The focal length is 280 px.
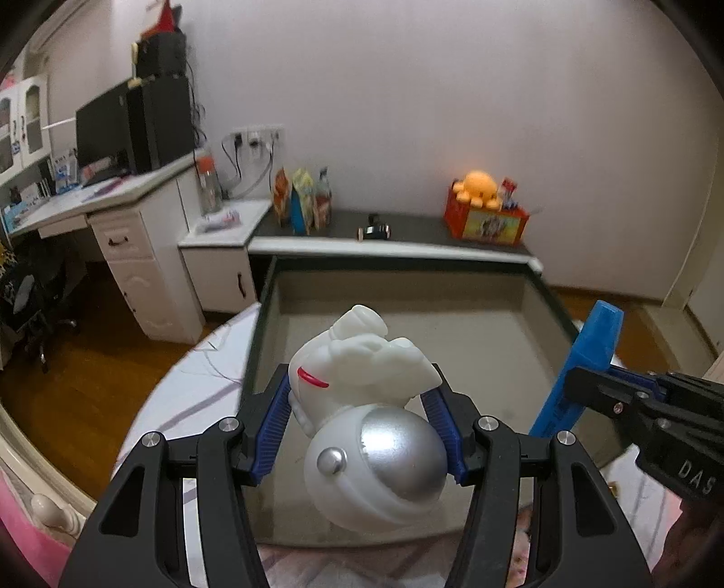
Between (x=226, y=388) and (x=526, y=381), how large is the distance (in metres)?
0.268

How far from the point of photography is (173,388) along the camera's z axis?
197mm

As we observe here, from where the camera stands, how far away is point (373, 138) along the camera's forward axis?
1.020 metres

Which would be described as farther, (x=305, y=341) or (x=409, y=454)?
(x=305, y=341)

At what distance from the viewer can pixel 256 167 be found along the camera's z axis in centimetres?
108.4

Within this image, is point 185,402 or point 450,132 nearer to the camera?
point 185,402

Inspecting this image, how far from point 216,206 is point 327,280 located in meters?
1.078

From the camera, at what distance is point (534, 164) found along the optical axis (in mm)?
1016

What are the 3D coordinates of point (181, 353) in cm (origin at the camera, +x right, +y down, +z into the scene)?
(-77.5, 24.6, 105.7)

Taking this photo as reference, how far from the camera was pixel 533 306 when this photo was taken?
0.867ft

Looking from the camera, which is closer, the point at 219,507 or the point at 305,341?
the point at 219,507

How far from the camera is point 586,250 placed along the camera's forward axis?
127.9 centimetres

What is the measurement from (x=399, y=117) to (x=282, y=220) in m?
0.642

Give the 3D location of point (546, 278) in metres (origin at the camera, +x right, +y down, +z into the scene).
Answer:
(1.188, -0.119, 1.433)

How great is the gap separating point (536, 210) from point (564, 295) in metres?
0.720

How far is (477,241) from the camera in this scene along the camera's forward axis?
107.4 cm

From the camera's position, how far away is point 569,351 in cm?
20.5

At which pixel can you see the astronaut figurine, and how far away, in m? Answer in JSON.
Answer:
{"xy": [362, 407], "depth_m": 0.073}
